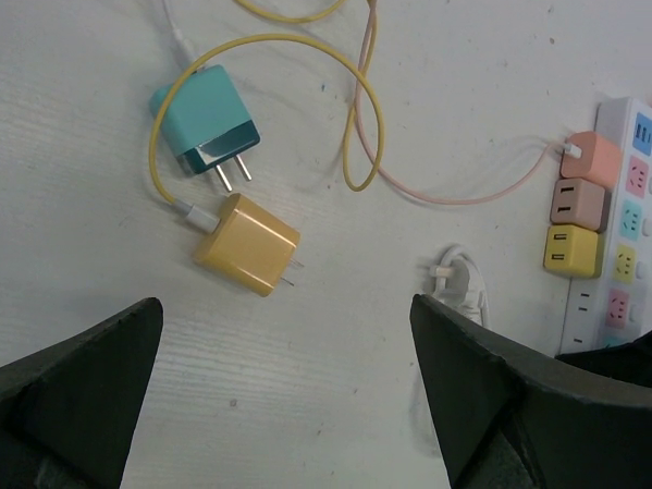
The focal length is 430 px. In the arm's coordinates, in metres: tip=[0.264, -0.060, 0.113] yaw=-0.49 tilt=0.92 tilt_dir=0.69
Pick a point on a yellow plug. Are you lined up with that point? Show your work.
Yellow plug: at (573, 249)
Where the gripper would land if lowered vertically: (224, 276)
Error right in the image ≈ 0.301 m
Error up in the image ≈ 0.005 m
Image right, in the arm's axes = (cos(yaw), sin(yaw)) = (cos(-0.49), sin(-0.49)) = (0.882, -0.471)
Image up, in the arm's axes = (-sin(yaw), cos(yaw)) = (0.471, 0.882)
Move = error right * image right + error up * image up = 0.301 * (0.882, -0.471) + 0.005 * (0.471, 0.882) = (0.268, -0.137) m
New position = tip + move = (0.264, -0.060) + (0.268, -0.137) = (0.532, -0.197) m
Distance to move = sqrt(0.268^2 + (-0.137)^2) = 0.301 m
Lined up (within 0.02 m)? 0.301 >= 0.02, so no
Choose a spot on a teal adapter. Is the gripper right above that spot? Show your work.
Teal adapter: at (206, 119)
Where the gripper would land if lowered vertically: (224, 276)
Error right in the image ≈ -0.009 m
Error up in the image ≈ 0.079 m
Image right, in the arm's axes = (cos(yaw), sin(yaw)) = (cos(-0.49), sin(-0.49)) = (0.882, -0.471)
Image up, in the arm's axes = (-sin(yaw), cos(yaw)) = (0.471, 0.882)
Move = error right * image right + error up * image up = -0.009 * (0.882, -0.471) + 0.079 * (0.471, 0.882) = (0.029, 0.074) m
New position = tip + move = (0.264, -0.060) + (0.029, 0.074) = (0.293, 0.014) m
Distance to move = sqrt(0.029^2 + 0.074^2) = 0.079 m
Lined up (within 0.02 m)? 0.079 >= 0.02, so no
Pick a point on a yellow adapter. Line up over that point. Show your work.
Yellow adapter: at (247, 244)
Where the gripper would land if lowered vertically: (224, 276)
Error right in the image ≈ 0.012 m
Error up in the image ≈ 0.016 m
Image right, in the arm's axes = (cos(yaw), sin(yaw)) = (cos(-0.49), sin(-0.49)) = (0.882, -0.471)
Image up, in the arm's axes = (-sin(yaw), cos(yaw)) = (0.471, 0.882)
Move = error right * image right + error up * image up = 0.012 * (0.882, -0.471) + 0.016 * (0.471, 0.882) = (0.018, 0.008) m
New position = tip + move = (0.264, -0.060) + (0.018, 0.008) = (0.282, -0.052) m
Distance to move = sqrt(0.018^2 + 0.008^2) = 0.01970 m
Lined up to begin with (within 0.02 m)? 0.01970 < 0.02, so yes
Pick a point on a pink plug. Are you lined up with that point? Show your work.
Pink plug: at (592, 160)
Where the gripper would land if lowered vertically: (224, 276)
Error right in the image ≈ 0.320 m
Error up in the image ≈ 0.081 m
Image right, in the arm's axes = (cos(yaw), sin(yaw)) = (cos(-0.49), sin(-0.49)) = (0.882, -0.471)
Image up, in the arm's axes = (-sin(yaw), cos(yaw)) = (0.471, 0.882)
Move = error right * image right + error up * image up = 0.320 * (0.882, -0.471) + 0.081 * (0.471, 0.882) = (0.320, -0.079) m
New position = tip + move = (0.264, -0.060) + (0.320, -0.079) = (0.584, -0.139) m
Distance to move = sqrt(0.320^2 + (-0.079)^2) = 0.330 m
Lined up (within 0.02 m)? 0.330 >= 0.02, so no
